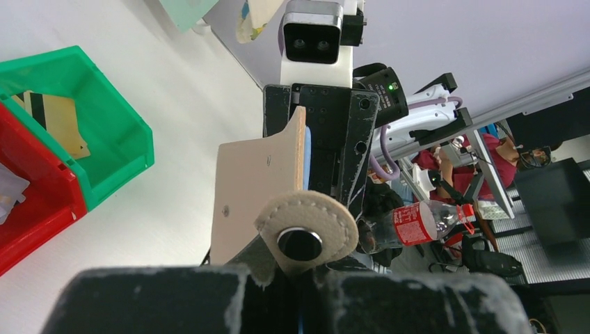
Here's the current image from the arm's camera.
Query: Is the spot at pixel 162,274 nearer to the camera than the spot at pixel 502,255, or the other way round?
Result: spot at pixel 162,274
Query: Is the spot at pixel 216,128 nearer to the camera than the spot at pixel 346,167, or the other way round?
Result: spot at pixel 346,167
Query: Is the spot at pixel 524,275 nearer to the camera than the spot at pixel 461,75, or the other way round?
Result: spot at pixel 461,75
